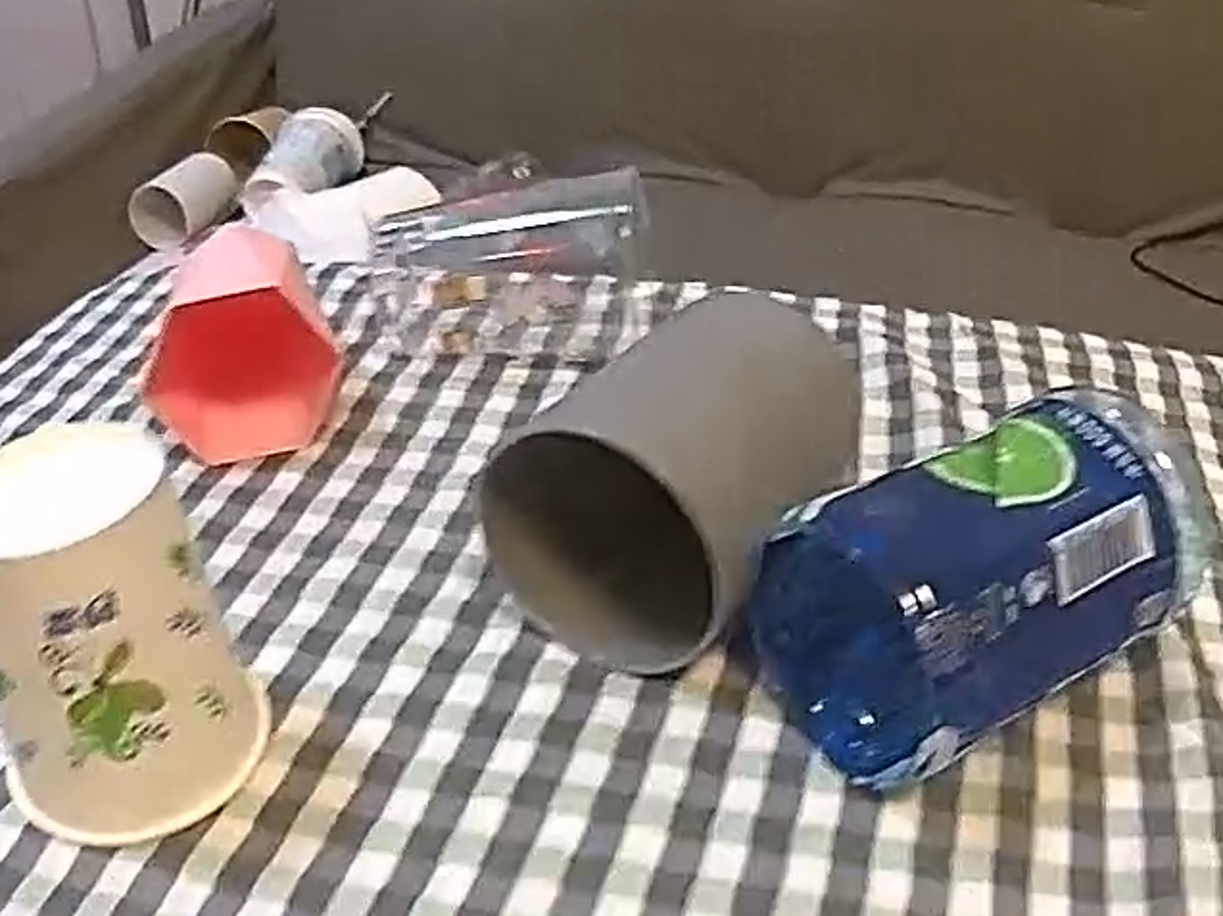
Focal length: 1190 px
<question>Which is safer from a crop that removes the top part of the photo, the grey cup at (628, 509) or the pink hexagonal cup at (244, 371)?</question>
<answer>the grey cup</answer>
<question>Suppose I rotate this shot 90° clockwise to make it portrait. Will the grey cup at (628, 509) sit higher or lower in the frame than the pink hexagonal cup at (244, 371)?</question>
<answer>lower</answer>
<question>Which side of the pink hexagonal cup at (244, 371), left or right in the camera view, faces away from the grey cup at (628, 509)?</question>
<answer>left</answer>
